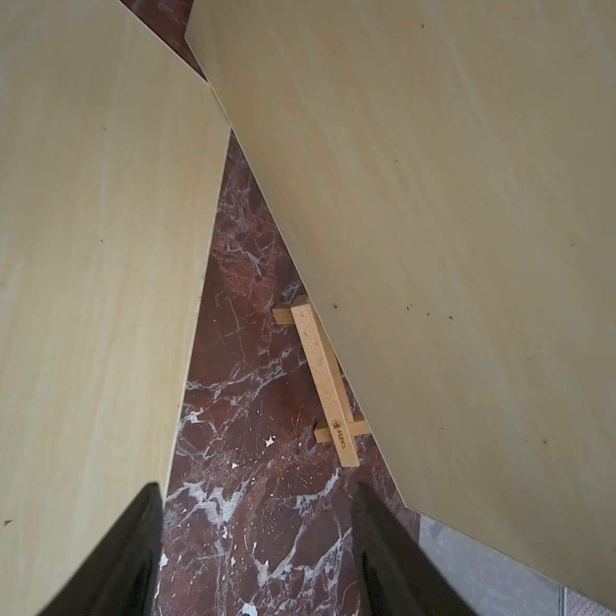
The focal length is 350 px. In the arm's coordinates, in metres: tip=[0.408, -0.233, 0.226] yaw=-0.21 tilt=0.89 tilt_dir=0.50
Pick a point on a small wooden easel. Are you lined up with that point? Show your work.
Small wooden easel: pixel (325, 379)
Spot straight below the gripper: (80, 405)
Gap right in the image: about 0.241 m
Gap up in the image: about -0.011 m, after correcting for the viewing angle (in raw pixels, the point is above the landing spot)
Image right, in the arm's axes = (cos(yaw), sin(yaw)) = (cos(-0.21), sin(-0.21)) = (0.978, -0.208)
Image up, in the arm's axes = (-sin(yaw), cos(yaw)) = (0.208, 0.978)
Move = gap right * image right + gap up * image up = 0.241 * (0.978, -0.208) + (-0.011) * (0.208, 0.978) = (0.233, -0.061) m
New position = tip + move = (0.408, -0.233) + (0.233, -0.061) = (0.641, -0.294) m
Distance to move = sqrt(0.233^2 + (-0.061)^2) = 0.241 m
Lined up (within 0.02 m)? 0.241 >= 0.02, so no
